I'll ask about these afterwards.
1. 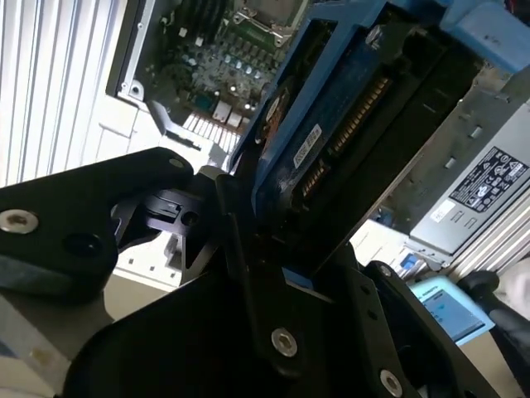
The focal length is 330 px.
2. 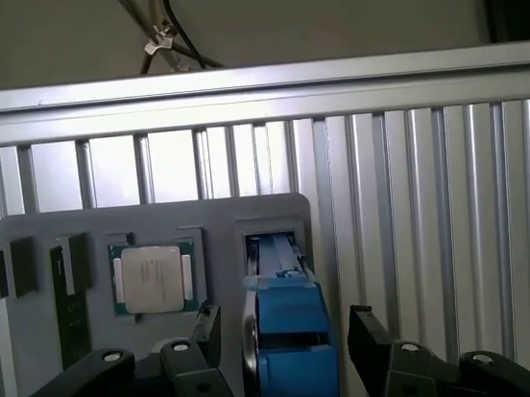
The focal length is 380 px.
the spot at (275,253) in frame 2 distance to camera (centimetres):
17.6
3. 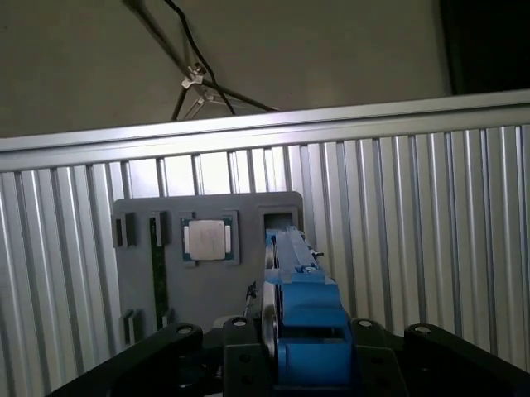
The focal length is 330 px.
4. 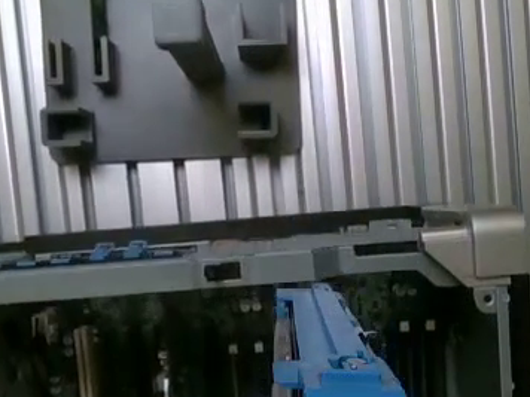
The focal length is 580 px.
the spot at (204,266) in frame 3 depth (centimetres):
35.4
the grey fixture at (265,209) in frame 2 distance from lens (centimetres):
24.5
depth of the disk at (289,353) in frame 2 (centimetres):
9.7
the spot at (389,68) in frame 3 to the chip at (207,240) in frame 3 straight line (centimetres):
105.2
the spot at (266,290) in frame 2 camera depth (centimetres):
11.5
